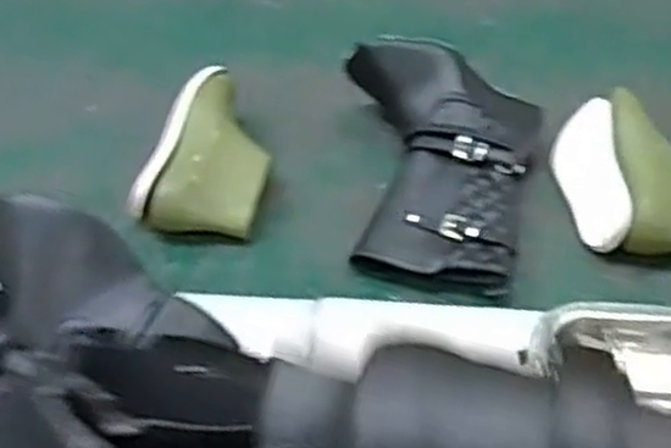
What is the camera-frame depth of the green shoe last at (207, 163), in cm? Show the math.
Edge pixels: (210, 65), (210, 235)
Actual size parallel to the image plane: about 13.9 cm
Size in the image = 235 - 65 = 170 px
Focal length: about 910 px
Depth = focal length * actual size / size in the image = 910 * 13.9 / 170 = 74.4 cm
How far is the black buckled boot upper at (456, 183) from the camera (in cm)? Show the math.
Edge pixels: (440, 43), (440, 286)
Actual size parallel to the image plane: about 19.3 cm
Size in the image = 286 - 43 = 243 px
Depth = focal length * actual size / size in the image = 910 * 19.3 / 243 = 72.3 cm
